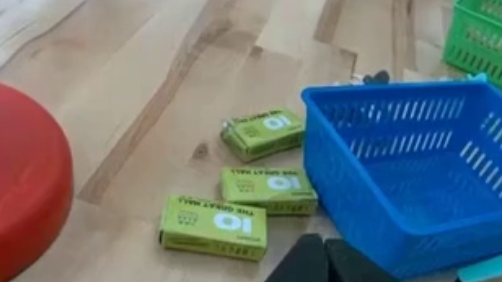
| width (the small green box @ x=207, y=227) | 3.0 centimeters. |
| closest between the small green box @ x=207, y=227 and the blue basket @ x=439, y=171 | The small green box. |
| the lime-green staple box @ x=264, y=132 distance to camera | 36.8 centimeters. |
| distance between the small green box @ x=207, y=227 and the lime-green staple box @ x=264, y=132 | 9.6 centimeters. |
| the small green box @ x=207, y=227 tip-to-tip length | 6.0 centimeters. |
